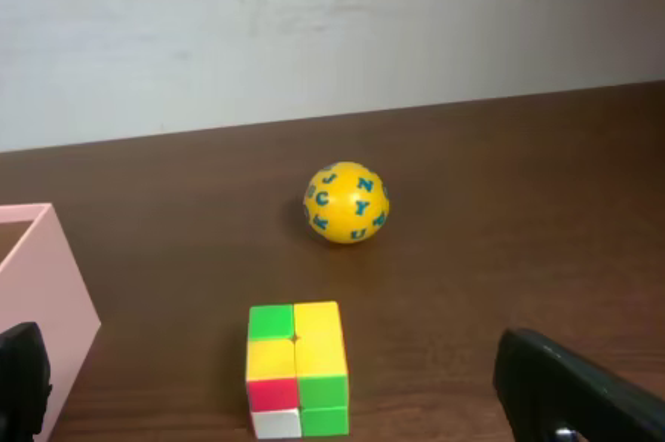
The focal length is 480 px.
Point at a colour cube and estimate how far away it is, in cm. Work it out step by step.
Location: (297, 365)
Edge pixels: (247, 373), (347, 367)
Size in the image = sqrt((347 - 247)^2 + (373 - 367)^2) = 100 px
Actual size: about 4.8 cm
Depth = focal length * actual size / size in the image = 480 * 4.8 / 100 = 23.0 cm
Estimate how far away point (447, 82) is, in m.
0.617
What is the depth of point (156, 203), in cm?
47.9
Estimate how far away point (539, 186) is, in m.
0.442
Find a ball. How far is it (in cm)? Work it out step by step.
Location: (346, 195)
Edge pixels: (303, 202), (388, 202)
Size in the image = 388 - 303 = 85 px
Actual size: about 6.4 cm
Depth = focal length * actual size / size in the image = 480 * 6.4 / 85 = 36.1 cm
